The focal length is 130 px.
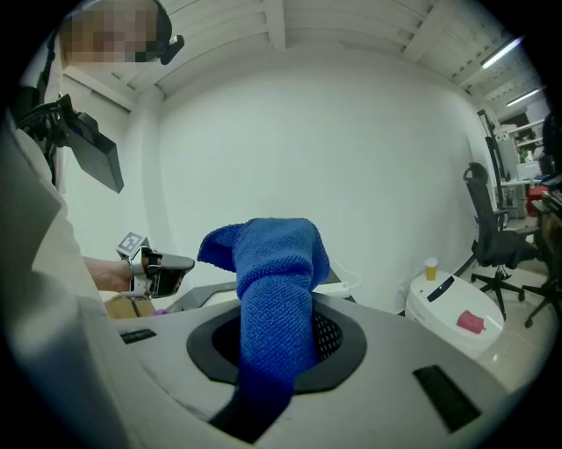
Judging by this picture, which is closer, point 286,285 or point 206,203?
point 286,285

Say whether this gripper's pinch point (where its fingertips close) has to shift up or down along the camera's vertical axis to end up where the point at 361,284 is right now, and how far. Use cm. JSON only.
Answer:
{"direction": "down", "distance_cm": 50.2}

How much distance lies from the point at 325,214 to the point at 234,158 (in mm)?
884

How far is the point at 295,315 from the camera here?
0.062 m

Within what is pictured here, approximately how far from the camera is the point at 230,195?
39.96 inches

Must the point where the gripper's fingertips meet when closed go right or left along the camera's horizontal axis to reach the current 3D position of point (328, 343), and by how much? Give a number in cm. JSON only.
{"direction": "right", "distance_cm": 3.4}

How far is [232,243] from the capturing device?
3.94 inches

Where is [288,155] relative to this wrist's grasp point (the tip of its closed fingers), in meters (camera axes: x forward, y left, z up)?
(0.905, -0.067, 0.617)

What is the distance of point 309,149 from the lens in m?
1.015

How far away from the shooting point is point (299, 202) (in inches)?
40.99

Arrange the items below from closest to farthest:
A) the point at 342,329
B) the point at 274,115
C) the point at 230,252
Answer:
the point at 342,329 → the point at 230,252 → the point at 274,115

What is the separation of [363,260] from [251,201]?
1.084 metres

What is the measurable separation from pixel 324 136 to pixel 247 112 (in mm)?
727

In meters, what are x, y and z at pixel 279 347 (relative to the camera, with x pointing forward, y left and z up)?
(0.051, 0.001, -0.060)

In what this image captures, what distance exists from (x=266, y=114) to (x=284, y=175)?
614mm

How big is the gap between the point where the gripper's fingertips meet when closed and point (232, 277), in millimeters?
1054

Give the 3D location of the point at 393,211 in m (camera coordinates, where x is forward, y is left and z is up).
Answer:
(1.029, -1.059, 0.121)

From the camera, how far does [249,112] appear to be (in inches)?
38.37

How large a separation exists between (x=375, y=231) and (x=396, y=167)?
2.254 ft

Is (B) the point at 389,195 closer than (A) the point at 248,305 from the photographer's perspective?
No

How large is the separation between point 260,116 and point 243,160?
451mm

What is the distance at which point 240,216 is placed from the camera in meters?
1.022

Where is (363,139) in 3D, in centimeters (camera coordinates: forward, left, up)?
(102.2, -77.9, 80.8)

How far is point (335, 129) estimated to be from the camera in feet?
3.326

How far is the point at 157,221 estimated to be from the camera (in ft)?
3.273

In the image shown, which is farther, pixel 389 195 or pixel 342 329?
pixel 389 195

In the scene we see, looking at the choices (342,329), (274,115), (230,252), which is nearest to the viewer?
(342,329)
